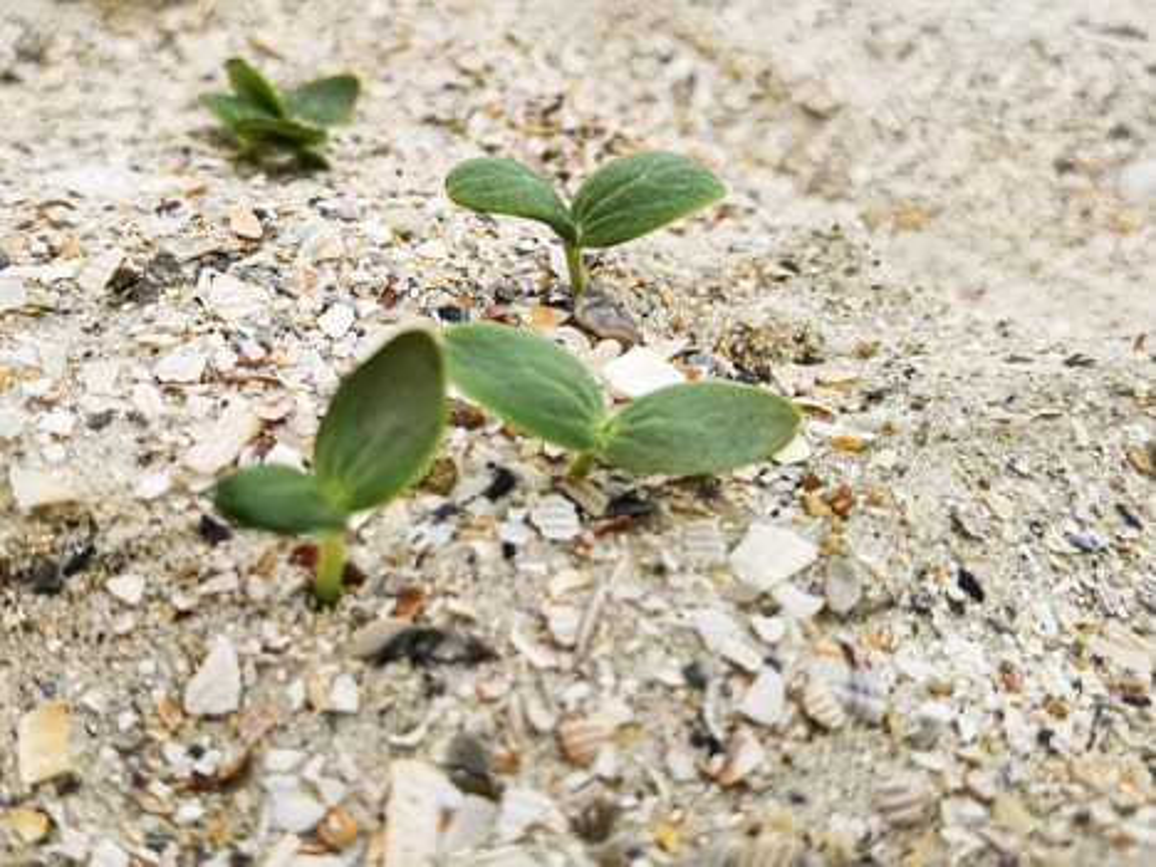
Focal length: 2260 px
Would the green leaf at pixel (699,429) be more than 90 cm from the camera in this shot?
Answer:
No.
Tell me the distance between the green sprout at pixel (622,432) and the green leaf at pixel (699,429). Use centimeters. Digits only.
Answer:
1.3
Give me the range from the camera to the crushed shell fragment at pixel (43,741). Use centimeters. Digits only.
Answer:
37.0
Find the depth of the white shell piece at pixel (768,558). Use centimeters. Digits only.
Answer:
38.5
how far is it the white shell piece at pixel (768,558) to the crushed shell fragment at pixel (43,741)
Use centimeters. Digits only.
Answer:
12.4
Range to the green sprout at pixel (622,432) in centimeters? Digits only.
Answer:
38.0
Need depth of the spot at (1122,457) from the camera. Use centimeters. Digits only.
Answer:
43.0
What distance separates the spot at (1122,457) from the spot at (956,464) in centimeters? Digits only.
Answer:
3.6
